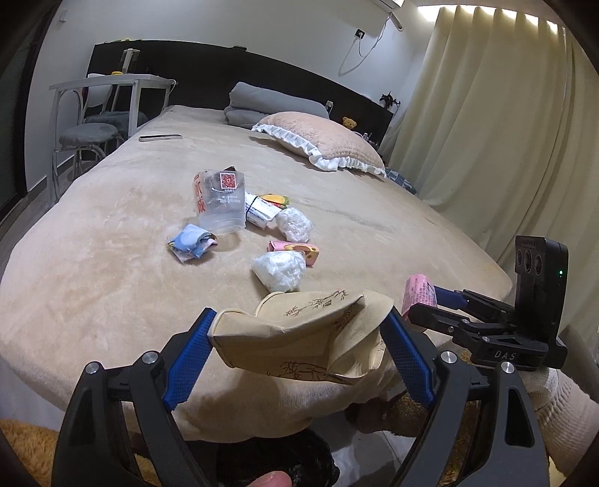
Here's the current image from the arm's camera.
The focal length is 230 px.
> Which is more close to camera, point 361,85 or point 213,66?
point 213,66
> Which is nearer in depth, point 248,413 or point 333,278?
point 248,413
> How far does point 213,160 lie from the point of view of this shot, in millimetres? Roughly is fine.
522
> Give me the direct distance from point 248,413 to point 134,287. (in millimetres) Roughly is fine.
157
